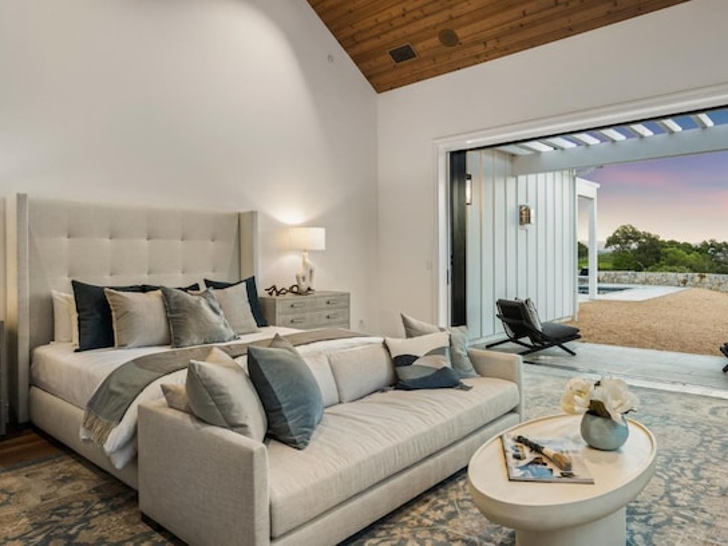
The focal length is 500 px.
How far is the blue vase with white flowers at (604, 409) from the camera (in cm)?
204.3
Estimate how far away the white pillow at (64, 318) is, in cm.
355.7
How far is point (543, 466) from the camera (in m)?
1.934
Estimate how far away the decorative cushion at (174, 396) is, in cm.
210.6
